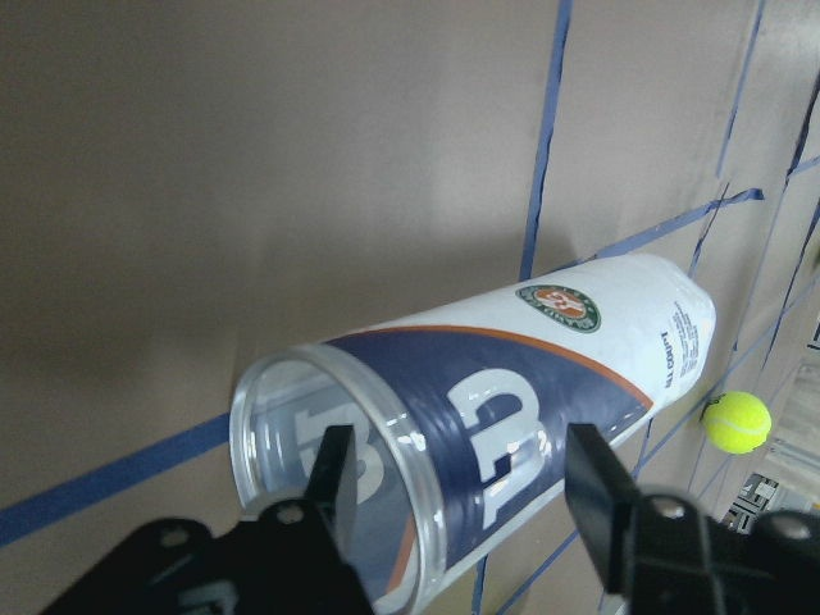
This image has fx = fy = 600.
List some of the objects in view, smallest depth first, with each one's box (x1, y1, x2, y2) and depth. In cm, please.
1. clear plastic tennis ball can: [231, 255, 715, 614]; 14.1 cm
2. yellow tennis ball: [701, 391, 771, 454]; 63.4 cm

